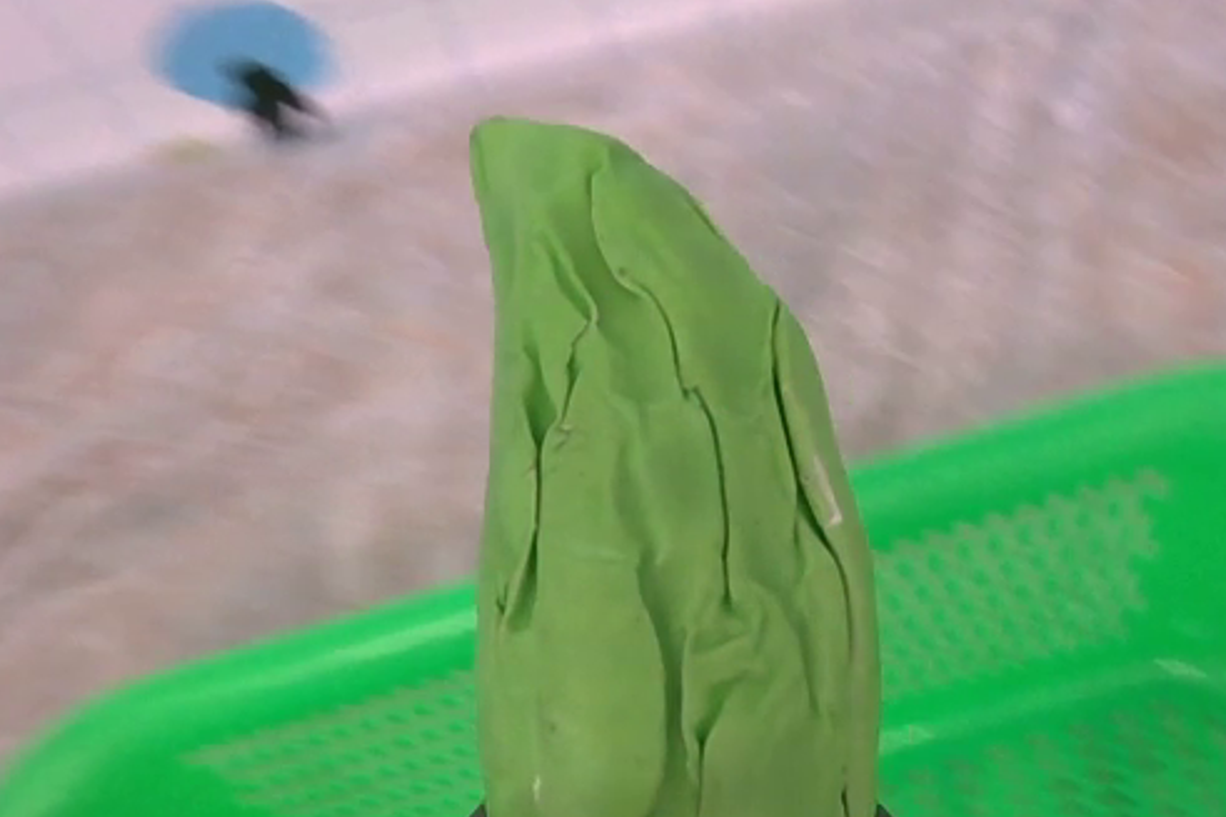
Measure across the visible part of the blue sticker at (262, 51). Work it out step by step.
Real size ~ 9.0 cm
Endpoints: (156, 51), (330, 51)
Size in the image = 330 - 156 = 174 px
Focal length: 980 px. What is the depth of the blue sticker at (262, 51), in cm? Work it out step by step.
Depth = focal length * real size / size in the image = 980 * 9.0 / 174 = 50.7 cm
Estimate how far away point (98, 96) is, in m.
0.519
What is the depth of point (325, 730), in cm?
23.9
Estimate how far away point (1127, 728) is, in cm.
26.9
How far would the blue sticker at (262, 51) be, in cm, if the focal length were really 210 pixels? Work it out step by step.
Depth = focal length * real size / size in the image = 210 * 9.0 / 174 = 10.9 cm
